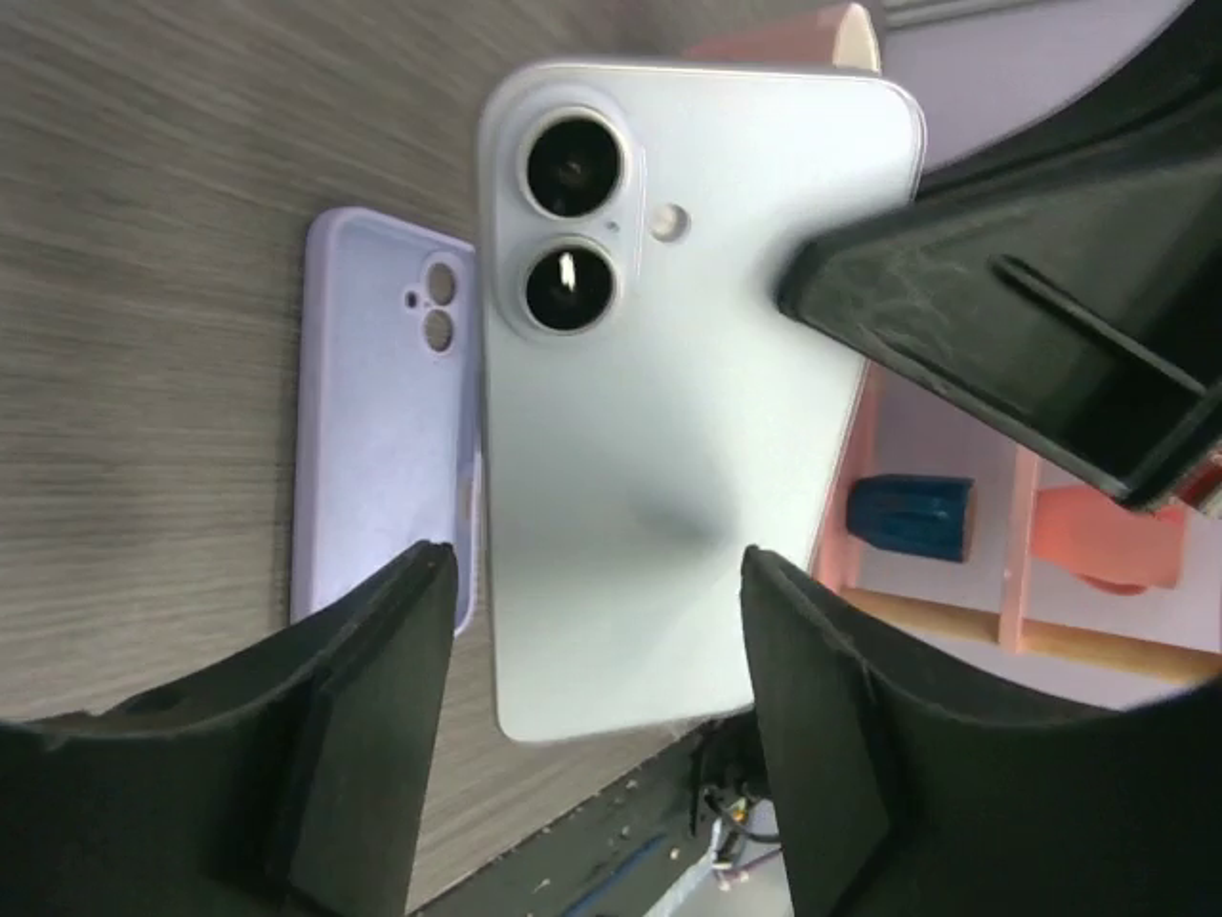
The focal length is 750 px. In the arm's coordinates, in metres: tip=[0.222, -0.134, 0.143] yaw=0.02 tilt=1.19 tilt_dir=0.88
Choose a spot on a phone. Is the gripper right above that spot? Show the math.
Phone: pixel (669, 383)
Where the gripper would land: (596, 554)
Error right in the image ≈ -0.010 m (measured in the arm's xy plane; from this camera angle, the point appears right of the landing spot)
Error up in the image ≈ 0.033 m
Image right, in the arm's axes = (cos(yaw), sin(yaw)) = (cos(0.02), sin(0.02)) = (1.000, 0.020)
Image up, in the arm's axes = (-sin(yaw), cos(yaw)) = (-0.020, 1.000)
Move = error right × image right + error up × image up = -0.010 × (1.000, 0.020) + 0.033 × (-0.020, 1.000) = (-0.011, 0.033) m
Target = tip + move = (0.222, -0.134) + (-0.011, 0.033) = (0.211, -0.101) m
Length of the move = √((-0.011)² + 0.033²) = 0.035 m
Lined up (within 0.02 m)? 0.035 ≥ 0.02, so no
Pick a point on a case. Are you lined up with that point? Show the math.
Case: pixel (382, 421)
Where the gripper would land: (596, 554)
Error right in the image ≈ 0.059 m (measured in the arm's xy plane; from this camera angle, the point appears left of the landing spot)
Error up in the image ≈ 0.021 m
Image right, in the arm's axes = (cos(yaw), sin(yaw)) = (cos(0.02), sin(0.02)) = (1.000, 0.020)
Image up, in the arm's axes = (-sin(yaw), cos(yaw)) = (-0.020, 1.000)
Move = error right × image right + error up × image up = 0.059 × (1.000, 0.020) + 0.021 × (-0.020, 1.000) = (0.059, 0.022) m
Target = tip + move = (0.222, -0.134) + (0.059, 0.022) = (0.281, -0.112) m
Length of the move = √(0.059² + 0.022²) = 0.063 m
Lined up (within 0.02 m)? 0.063 ≥ 0.02, so no
